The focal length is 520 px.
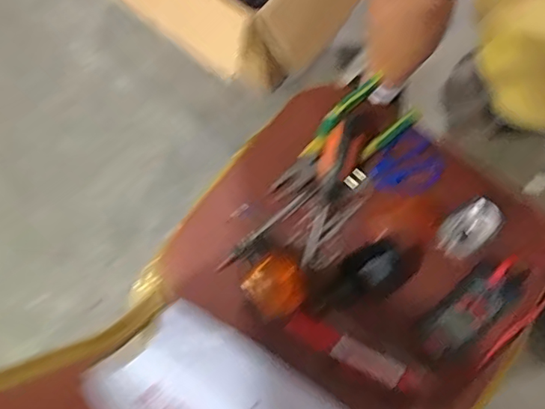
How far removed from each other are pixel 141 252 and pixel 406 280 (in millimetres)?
649

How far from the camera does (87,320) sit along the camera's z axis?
102.6 centimetres

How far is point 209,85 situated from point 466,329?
2.577 feet

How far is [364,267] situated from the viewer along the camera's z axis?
57.9 cm

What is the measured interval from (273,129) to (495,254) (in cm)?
29.6

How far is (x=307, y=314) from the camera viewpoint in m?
0.568

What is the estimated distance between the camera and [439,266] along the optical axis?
56.6 cm

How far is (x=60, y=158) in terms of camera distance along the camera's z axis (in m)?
1.092

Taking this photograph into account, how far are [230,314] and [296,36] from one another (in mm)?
538

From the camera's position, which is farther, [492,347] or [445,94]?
[445,94]

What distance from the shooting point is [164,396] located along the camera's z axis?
0.535 metres

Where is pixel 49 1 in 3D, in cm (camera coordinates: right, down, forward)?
(-50.5, -45.8, 117.4)

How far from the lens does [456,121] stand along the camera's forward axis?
1138 millimetres

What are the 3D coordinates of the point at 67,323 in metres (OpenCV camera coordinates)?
(-0.401, 0.234, 1.017)

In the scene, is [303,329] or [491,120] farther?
[491,120]

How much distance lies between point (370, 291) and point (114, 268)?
2.129ft

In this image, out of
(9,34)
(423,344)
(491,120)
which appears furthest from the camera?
(9,34)

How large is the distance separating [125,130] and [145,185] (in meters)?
0.125

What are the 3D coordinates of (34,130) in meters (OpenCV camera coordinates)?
(-0.505, -0.157, 1.104)

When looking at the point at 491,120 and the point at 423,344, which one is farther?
the point at 491,120

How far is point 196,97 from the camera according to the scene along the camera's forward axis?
1.127 m

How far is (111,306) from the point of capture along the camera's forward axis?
3.402 ft

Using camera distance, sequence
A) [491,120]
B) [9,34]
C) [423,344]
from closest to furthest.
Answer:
[423,344]
[491,120]
[9,34]
